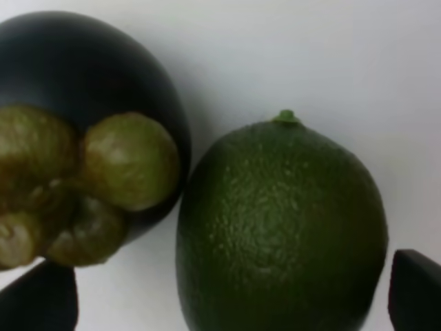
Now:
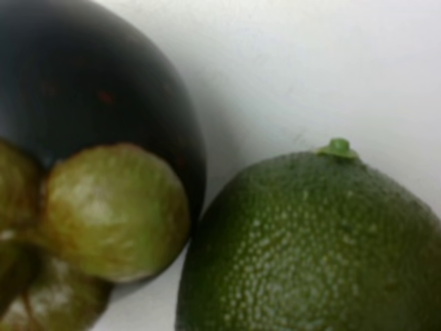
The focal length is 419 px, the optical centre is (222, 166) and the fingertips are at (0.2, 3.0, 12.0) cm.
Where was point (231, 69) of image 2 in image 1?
[207, 64]
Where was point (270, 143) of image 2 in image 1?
[239, 122]
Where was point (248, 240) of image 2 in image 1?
[222, 181]
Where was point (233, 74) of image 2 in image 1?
[209, 67]
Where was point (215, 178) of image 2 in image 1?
[197, 150]
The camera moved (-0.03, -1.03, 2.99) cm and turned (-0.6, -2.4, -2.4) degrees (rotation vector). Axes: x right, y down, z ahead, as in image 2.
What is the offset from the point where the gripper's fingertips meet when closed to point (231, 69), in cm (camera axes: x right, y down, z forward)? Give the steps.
Match in image 1: (207, 64)
Lens distortion: small
With the camera's turn undone = (207, 64) rotated by (0.6, 2.4, 2.4) degrees = (229, 59)
Parallax in y = 59 - 69 = -10 px
Pixels from centre = 59 - 166 = -107 px
Depth = (focal length * move down - pixels from centre * move ahead) / parallax = (419 * (-1.03) - (-107) * 2.99) / (-10) = (-431.57 - (-319.93)) / (-10) = -111.64 / (-10) = 11.2 cm
Right of the camera = (x - centre x) * depth / focal length = (231 - 222) * 11.2 / 419 = 0.2 cm
Down from the camera = (y - centre y) * depth / focal length = (69 - 166) * 11.2 / 419 = -2.6 cm
Offset = (right, down, depth) - fingertips = (0.2, -2.6, 11.2) - (0.2, 3.0, 12.0) = (0.0, -5.6, -0.8) cm
Between the fingers? no
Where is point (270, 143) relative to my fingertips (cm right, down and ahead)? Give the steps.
Match in image 1: (239, 122)
Lens distortion: small
With the camera's turn undone = (239, 122) rotated by (0.6, 2.4, 2.4) degrees = (259, 119)
Parallax in y = 119 - 143 = -24 px
Pixels from centre = 119 - 166 = -47 px
Depth = (focal length * move down - pixels from centre * move ahead) / parallax = (419 * (-1.03) - (-47) * 2.99) / (-24) = (-431.57 - (-140.53)) / (-24) = -291.04 / (-24) = 12.1 cm
Right of the camera = (x - centre x) * depth / focal length = (270 - 222) * 12.1 / 419 = 1.4 cm
Down from the camera = (y - centre y) * depth / focal length = (143 - 166) * 12.1 / 419 = -0.7 cm
Offset = (right, down, depth) - fingertips = (1.4, -0.7, 12.1) - (0.2, 3.0, 12.0) = (1.2, -3.7, 0.1) cm
Between the fingers? no
